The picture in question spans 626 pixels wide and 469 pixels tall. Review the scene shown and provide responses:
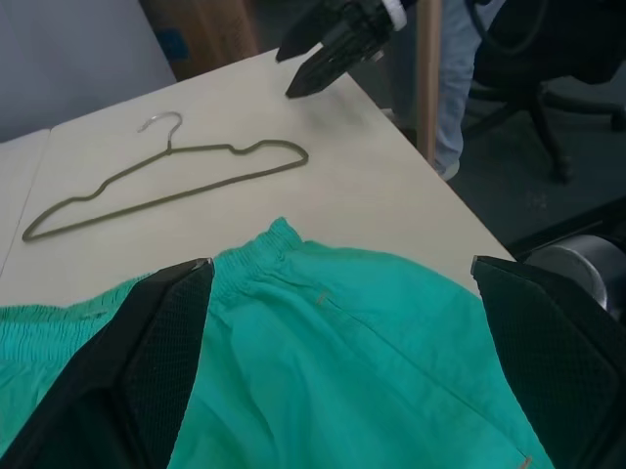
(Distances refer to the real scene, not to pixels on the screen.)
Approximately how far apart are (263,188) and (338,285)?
0.442 ft

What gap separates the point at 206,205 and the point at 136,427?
295 millimetres

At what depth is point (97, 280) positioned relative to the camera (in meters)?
0.308

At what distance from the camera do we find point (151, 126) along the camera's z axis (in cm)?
46.3

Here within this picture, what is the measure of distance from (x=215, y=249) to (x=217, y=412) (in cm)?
13.0

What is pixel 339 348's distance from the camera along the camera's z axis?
22.4cm

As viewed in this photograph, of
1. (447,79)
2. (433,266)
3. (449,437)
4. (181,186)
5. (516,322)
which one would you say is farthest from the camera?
(447,79)

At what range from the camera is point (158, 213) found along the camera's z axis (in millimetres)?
350

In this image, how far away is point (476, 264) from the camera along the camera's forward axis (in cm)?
10.3

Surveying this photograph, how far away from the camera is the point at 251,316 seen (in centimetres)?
24.5

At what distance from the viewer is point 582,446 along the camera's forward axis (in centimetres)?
6.3

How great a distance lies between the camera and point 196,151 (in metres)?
0.404

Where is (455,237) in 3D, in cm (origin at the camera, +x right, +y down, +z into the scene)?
(9.6, -0.1, 26.0)

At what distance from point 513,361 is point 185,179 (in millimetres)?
346

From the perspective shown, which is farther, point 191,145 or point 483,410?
point 191,145

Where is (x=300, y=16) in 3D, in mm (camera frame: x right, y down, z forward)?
(-10, -198, 341)

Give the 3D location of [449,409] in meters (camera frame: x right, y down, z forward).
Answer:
(0.068, 0.085, 0.191)

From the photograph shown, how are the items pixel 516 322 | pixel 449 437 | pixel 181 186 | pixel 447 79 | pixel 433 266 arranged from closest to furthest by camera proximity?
pixel 516 322, pixel 449 437, pixel 433 266, pixel 181 186, pixel 447 79

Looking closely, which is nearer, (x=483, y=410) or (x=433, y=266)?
(x=483, y=410)

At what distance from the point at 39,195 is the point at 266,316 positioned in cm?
33.0

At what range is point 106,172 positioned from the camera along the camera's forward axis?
0.418 m

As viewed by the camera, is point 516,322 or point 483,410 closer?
point 516,322

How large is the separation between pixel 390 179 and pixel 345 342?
0.147m
